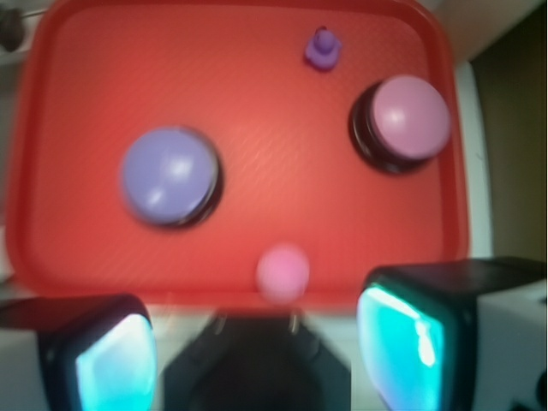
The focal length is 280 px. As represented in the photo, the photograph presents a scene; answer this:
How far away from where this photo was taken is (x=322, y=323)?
0.780 ft

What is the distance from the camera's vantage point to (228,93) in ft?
0.84

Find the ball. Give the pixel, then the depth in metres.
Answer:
(282, 272), 0.217 metres

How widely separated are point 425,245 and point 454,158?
0.268 ft

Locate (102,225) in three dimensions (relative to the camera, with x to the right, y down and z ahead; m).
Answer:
(-0.137, 0.014, 0.241)

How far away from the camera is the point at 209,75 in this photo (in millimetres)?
257

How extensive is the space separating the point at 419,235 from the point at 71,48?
37.3 cm

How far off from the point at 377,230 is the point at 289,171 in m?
0.10

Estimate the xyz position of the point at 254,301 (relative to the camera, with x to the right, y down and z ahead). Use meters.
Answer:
(-0.004, 0.074, 0.227)

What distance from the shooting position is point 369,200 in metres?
0.25

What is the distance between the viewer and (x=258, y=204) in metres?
0.25

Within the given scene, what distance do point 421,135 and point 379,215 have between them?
75mm

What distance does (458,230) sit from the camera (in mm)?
237

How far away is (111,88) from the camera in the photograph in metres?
0.25

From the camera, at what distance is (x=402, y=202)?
25.5 centimetres
